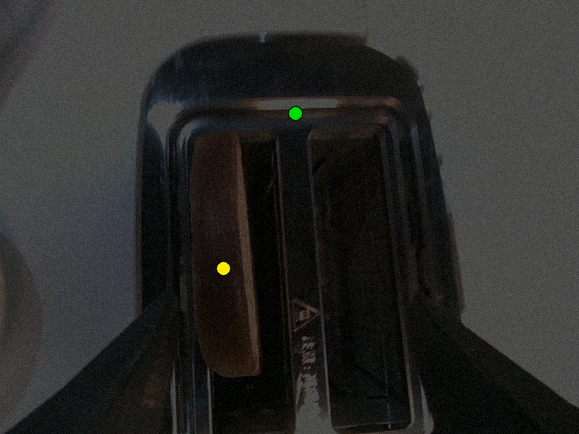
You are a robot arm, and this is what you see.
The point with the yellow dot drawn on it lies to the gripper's left.
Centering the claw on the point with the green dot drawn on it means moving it 1.0 cm to the right and 1.6 cm up.
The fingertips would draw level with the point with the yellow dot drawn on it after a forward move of 4.1 cm.
